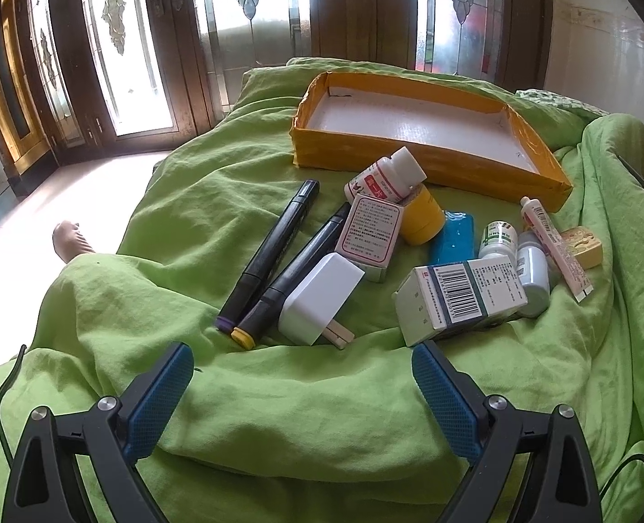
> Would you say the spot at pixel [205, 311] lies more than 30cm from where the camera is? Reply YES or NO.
NO
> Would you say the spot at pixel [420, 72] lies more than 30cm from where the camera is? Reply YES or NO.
YES
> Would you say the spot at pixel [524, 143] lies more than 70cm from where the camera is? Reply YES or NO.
NO
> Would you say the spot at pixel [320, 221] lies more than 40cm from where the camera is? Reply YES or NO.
NO
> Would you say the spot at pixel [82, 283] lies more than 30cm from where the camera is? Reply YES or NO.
NO
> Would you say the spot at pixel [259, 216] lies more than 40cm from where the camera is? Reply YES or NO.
NO
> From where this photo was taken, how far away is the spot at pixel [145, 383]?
around 7.2cm
